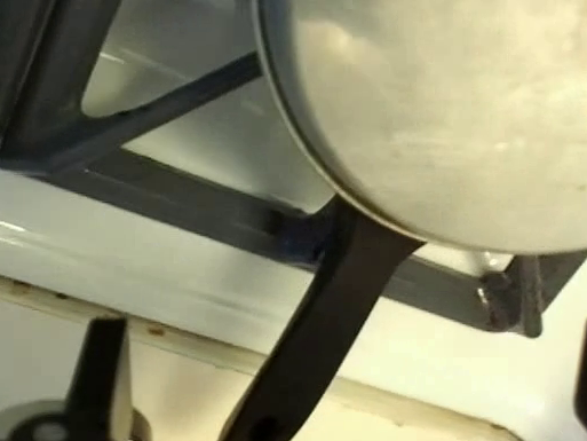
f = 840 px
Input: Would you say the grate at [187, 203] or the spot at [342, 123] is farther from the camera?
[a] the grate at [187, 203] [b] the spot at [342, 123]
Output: [a]
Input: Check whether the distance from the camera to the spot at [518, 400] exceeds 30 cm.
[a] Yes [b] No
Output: [a]
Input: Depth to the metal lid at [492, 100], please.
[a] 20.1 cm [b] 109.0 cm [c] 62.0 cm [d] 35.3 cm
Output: [a]
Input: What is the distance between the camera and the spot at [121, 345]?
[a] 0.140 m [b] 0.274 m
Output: [a]
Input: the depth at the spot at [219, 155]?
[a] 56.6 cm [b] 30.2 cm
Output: [b]
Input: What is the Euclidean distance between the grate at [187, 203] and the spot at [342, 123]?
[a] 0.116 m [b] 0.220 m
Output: [a]
